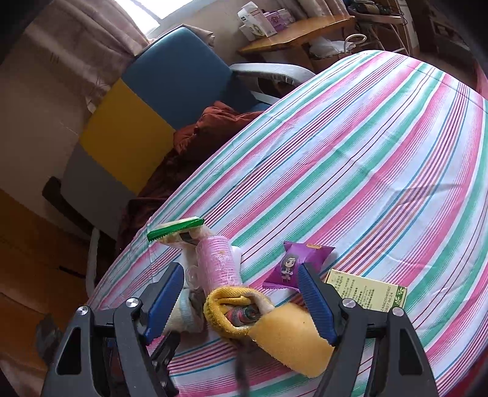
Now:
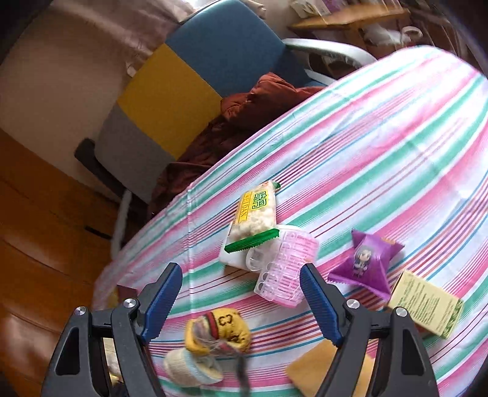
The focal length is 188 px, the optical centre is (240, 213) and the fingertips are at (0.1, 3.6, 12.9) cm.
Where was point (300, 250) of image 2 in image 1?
[234, 265]
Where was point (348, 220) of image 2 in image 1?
[280, 233]
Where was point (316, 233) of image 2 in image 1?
[253, 250]
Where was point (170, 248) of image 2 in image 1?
[137, 279]
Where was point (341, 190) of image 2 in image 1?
[273, 208]
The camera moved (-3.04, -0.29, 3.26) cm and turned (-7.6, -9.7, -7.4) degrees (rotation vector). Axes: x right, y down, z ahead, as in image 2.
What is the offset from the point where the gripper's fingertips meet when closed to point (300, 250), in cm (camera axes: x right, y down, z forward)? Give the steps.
Match in image 1: (234, 265)
Lens distortion: too large to triangulate
Depth: about 14.7 cm
Right of the camera: about 5.0 cm
Down from the camera: about 3.0 cm
From the fingertips = (right, down, depth) - fingertips = (5.0, 3.0, 14.7) - (0.1, 3.6, 12.9) = (4.9, -0.6, 1.8) cm
Between the fingers? no
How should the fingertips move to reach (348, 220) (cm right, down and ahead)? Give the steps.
Match in image 1: (280, 233)
Lens distortion: too large to triangulate
Depth: about 16.8 cm
Right of the camera: about 11.0 cm
Down from the camera: about 0.7 cm
From the fingertips = (right, down, depth) - fingertips = (11.0, 0.7, 16.8) - (0.1, 3.6, 12.9) = (10.9, -2.9, 3.9) cm
Between the fingers? no
